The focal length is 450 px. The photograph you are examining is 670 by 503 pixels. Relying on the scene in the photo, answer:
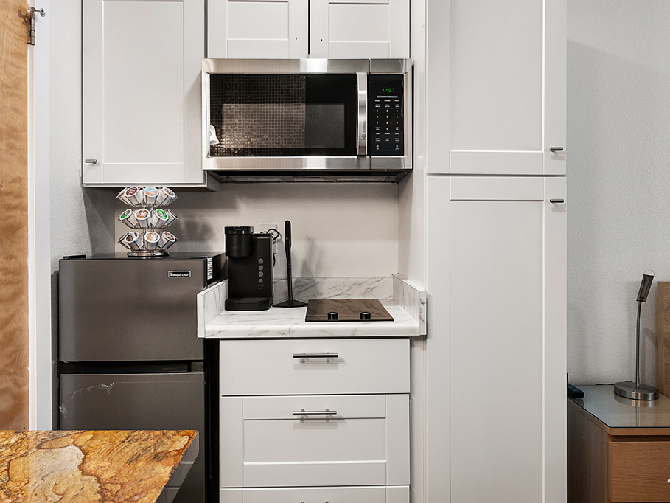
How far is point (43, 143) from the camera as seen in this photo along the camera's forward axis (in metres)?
1.48

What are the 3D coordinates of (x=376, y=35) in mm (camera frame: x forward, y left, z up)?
(1776, -163, 856)

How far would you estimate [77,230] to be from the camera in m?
1.72

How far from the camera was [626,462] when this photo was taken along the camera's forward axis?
4.96 feet

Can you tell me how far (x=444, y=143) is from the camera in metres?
1.51

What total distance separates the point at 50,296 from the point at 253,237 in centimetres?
75

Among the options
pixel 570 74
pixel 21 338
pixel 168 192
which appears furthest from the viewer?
pixel 570 74

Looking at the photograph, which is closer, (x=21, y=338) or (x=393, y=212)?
(x=21, y=338)

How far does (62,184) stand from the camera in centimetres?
161

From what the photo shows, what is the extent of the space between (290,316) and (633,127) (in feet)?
5.64

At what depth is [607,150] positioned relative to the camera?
2.01 meters

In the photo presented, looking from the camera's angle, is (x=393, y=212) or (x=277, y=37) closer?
(x=277, y=37)

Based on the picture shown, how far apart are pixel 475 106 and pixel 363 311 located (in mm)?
835

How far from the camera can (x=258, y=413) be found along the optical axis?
4.92ft

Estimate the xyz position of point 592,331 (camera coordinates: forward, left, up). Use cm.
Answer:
(203, -115, -36)

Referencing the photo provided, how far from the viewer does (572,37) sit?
2011 millimetres

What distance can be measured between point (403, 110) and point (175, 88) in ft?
2.94

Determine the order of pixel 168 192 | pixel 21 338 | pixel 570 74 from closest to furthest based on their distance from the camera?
pixel 21 338 → pixel 168 192 → pixel 570 74

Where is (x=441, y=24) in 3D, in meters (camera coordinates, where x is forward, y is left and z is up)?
(1.50, -0.35, 0.76)

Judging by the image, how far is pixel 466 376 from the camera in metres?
1.52

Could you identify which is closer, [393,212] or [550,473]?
[550,473]

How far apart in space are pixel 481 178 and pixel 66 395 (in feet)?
5.28

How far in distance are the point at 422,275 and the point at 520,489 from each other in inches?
30.9
